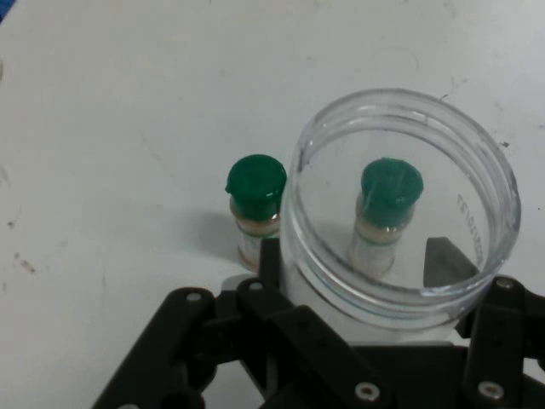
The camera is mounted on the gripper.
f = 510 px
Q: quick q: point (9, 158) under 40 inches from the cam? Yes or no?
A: Yes
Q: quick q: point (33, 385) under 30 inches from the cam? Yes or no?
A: Yes
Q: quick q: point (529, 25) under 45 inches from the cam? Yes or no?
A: Yes
